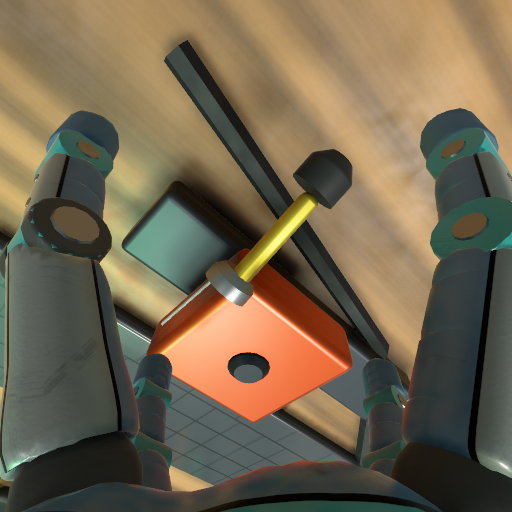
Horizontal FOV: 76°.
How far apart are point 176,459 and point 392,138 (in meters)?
0.382

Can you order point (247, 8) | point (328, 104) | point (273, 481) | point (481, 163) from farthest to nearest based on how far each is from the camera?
1. point (328, 104)
2. point (247, 8)
3. point (481, 163)
4. point (273, 481)

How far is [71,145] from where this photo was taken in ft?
0.254

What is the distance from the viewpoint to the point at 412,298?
25.1 cm

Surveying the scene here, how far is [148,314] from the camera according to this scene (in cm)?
26.9

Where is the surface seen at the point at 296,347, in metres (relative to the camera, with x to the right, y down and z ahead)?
(0.022, 0.049, 0.175)

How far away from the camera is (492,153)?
74mm

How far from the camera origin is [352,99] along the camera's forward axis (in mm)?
179

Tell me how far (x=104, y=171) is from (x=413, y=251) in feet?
0.686

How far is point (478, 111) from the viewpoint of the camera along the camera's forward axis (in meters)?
0.180

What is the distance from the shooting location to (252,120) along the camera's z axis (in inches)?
7.33

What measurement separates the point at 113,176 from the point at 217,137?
7.1cm

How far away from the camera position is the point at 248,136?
0.185 metres

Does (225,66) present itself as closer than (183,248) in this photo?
Yes

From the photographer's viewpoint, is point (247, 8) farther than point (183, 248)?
No

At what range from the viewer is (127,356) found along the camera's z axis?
276mm

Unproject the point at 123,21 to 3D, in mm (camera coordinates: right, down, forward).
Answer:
(-66, -116, 163)

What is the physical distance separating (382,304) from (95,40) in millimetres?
249

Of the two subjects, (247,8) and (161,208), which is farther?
(161,208)

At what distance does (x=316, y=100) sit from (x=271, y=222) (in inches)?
3.07

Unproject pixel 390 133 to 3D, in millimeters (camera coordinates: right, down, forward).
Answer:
(77, -70, 188)

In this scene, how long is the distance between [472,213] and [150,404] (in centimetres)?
12.1

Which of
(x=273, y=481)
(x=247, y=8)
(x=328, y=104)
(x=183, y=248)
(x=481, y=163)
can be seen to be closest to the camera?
(x=273, y=481)
